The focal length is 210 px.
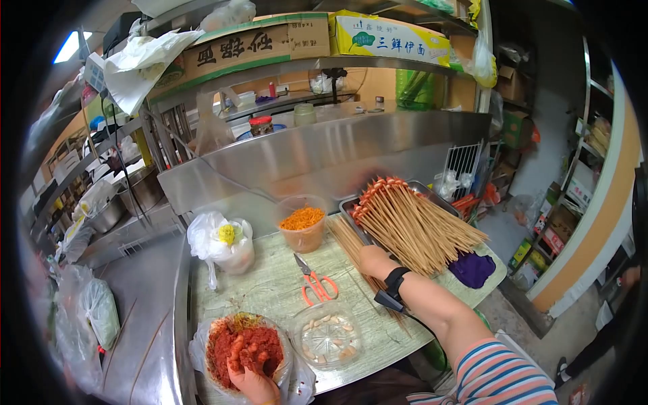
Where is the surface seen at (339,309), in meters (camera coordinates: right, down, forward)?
(0.014, 0.243, 0.490)

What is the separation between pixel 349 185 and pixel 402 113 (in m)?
1.045

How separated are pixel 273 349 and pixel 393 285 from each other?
11.64 inches

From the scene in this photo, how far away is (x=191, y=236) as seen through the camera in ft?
1.570

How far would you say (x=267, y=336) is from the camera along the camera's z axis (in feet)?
1.284

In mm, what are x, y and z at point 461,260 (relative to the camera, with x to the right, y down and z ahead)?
(392, 143, 542)

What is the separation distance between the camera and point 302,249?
2.084 feet

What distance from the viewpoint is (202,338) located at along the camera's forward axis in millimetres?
384

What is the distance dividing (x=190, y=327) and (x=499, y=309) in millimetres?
1507

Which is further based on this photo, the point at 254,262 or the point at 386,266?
the point at 254,262

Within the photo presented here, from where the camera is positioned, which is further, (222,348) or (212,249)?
(212,249)

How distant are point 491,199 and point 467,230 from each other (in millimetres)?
1574

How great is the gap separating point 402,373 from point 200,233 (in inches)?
26.26

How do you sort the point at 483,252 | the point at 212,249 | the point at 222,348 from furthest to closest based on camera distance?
1. the point at 483,252
2. the point at 212,249
3. the point at 222,348

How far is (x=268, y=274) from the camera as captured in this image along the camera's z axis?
589 millimetres

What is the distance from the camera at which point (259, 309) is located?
49.5 cm

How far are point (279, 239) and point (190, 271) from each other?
1.164 feet

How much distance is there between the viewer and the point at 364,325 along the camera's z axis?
45.3cm

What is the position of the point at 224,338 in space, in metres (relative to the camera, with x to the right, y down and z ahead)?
(-0.255, 0.290, 0.372)

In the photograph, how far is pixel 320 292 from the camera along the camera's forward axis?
1.732ft

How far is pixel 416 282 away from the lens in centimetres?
36.7

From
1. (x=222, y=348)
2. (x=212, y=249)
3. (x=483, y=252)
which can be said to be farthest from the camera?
(x=483, y=252)
